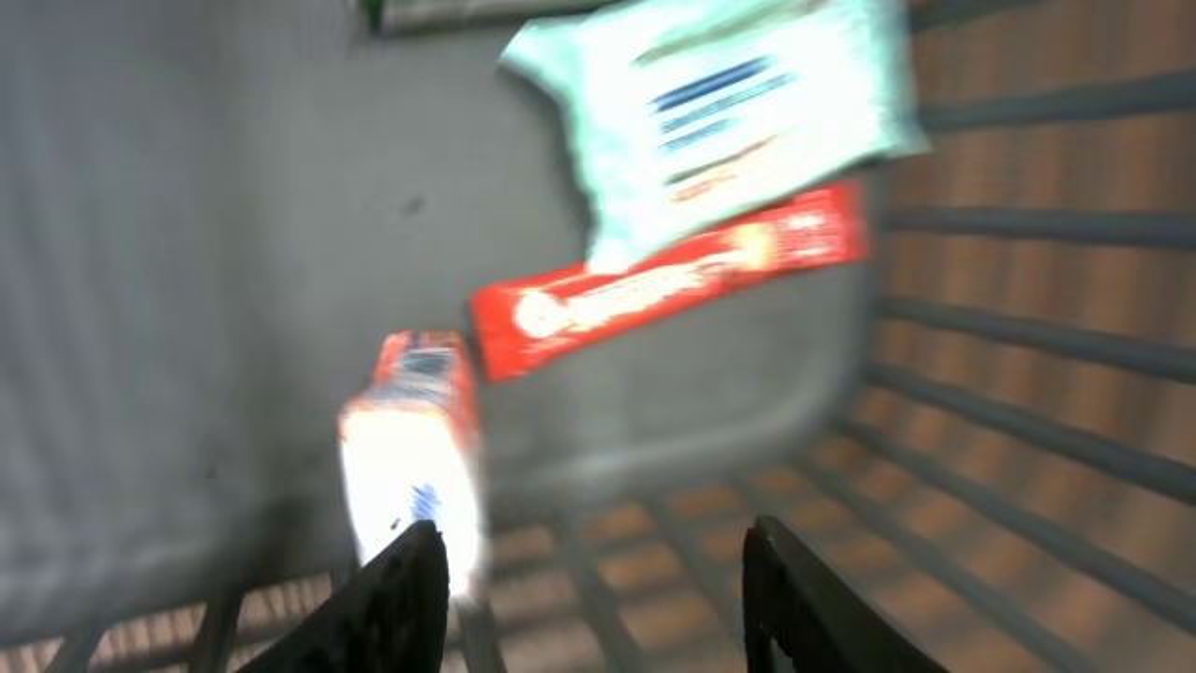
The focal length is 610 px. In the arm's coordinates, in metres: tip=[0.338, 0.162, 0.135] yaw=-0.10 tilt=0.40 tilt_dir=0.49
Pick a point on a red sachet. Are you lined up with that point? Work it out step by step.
Red sachet: pixel (554, 311)
Where the gripper would land: (481, 355)
Offset right in the image ≈ 0.025 m
Offset up in the image ≈ 0.015 m
Image right, in the arm's axes = (cos(yaw), sin(yaw)) = (cos(-0.10), sin(-0.10)) = (0.995, -0.100)
Image up, in the arm's axes = (-sin(yaw), cos(yaw)) = (0.100, 0.995)
Move = offset right × image right + offset up × image up = 0.025 × (0.995, -0.100) + 0.015 × (0.100, 0.995) = (0.026, 0.012) m
Goal = tip + move = (0.338, 0.162) + (0.026, 0.012) = (0.364, 0.174) m
Distance to move = √(0.026² + 0.012²) = 0.029 m
Lined up (within 0.02 m)? 0.029 ≥ 0.02, so no
